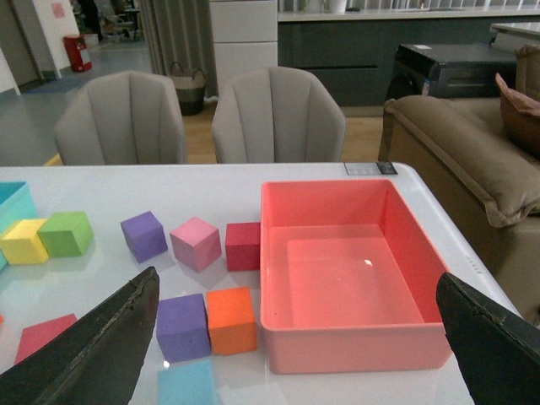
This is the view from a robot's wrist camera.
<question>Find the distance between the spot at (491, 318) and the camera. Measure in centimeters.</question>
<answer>Approximately 7.8 centimeters.</answer>
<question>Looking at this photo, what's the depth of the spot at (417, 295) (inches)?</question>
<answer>That's 20.2 inches.</answer>
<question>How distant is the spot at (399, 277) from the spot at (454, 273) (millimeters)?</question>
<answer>Somewhere around 99 millimeters.</answer>
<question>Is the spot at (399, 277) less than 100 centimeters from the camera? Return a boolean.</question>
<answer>true</answer>
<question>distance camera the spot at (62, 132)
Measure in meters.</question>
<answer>It's 1.134 meters away.</answer>
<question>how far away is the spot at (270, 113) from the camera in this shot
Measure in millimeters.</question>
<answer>Depth: 1153 millimeters.</answer>
